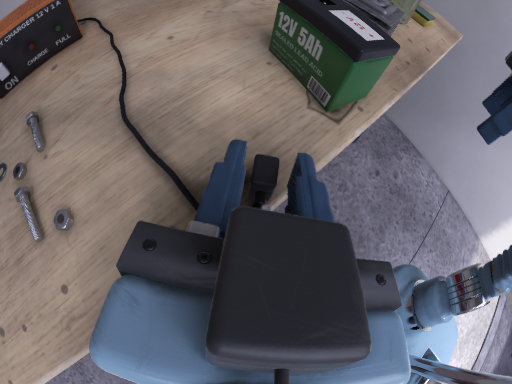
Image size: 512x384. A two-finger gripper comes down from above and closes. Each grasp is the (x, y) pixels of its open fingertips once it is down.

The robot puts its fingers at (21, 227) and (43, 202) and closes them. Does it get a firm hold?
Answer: Yes

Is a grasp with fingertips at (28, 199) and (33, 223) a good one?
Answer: No

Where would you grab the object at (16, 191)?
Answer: [[22, 223], [42, 206]]

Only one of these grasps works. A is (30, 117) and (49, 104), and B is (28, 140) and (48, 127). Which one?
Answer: B

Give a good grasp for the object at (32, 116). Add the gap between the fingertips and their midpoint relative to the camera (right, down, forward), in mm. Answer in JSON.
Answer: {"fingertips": [[28, 141], [47, 125]], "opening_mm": 31, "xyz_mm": [-240, -64, 176]}

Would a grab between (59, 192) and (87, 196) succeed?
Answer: No

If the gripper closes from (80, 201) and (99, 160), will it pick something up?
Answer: No

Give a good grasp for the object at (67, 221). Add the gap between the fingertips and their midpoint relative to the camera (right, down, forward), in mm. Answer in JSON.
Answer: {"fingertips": [[58, 243], [73, 199]], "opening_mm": 40, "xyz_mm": [-164, 25, 156]}

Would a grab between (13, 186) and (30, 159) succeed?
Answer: Yes

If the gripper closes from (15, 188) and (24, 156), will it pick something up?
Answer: Yes

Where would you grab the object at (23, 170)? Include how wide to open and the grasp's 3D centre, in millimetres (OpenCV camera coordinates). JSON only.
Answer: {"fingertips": [[13, 189], [30, 155]], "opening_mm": 41, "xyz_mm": [-249, -20, 161]}

